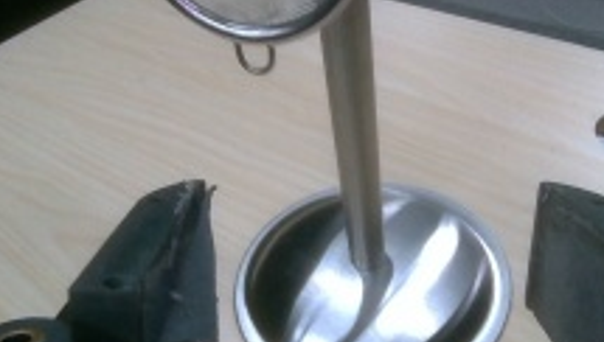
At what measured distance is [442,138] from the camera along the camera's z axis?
0.41 metres

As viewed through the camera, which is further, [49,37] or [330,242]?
[49,37]

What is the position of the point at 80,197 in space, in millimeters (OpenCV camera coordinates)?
(-149, 18, 413)

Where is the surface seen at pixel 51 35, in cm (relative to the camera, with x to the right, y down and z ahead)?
(-24.0, -13.1, 59.3)

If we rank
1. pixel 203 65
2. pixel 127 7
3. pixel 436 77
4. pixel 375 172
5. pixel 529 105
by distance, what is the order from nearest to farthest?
pixel 375 172 → pixel 529 105 → pixel 436 77 → pixel 203 65 → pixel 127 7

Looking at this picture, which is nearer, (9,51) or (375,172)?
(375,172)

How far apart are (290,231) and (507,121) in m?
0.17

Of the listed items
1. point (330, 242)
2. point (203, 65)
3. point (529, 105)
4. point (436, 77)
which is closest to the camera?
point (330, 242)

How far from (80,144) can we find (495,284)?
31.2cm

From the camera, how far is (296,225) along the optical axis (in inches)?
14.09

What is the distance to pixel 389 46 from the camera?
50.0 centimetres

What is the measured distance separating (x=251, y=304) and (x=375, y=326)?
0.219 ft

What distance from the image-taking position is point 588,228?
8.5 cm

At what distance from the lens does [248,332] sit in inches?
12.22

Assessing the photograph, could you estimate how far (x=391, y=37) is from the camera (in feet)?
1.67

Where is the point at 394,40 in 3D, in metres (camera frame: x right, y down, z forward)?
(0.077, -0.108, 0.506)

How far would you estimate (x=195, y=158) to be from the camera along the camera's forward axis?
425 mm

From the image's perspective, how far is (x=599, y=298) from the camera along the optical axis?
8.2cm

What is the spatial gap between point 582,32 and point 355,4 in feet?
6.17

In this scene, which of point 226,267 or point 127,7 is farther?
point 127,7

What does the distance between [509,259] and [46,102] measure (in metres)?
0.39

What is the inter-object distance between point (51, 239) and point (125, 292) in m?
0.35

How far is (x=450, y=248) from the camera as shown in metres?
0.33
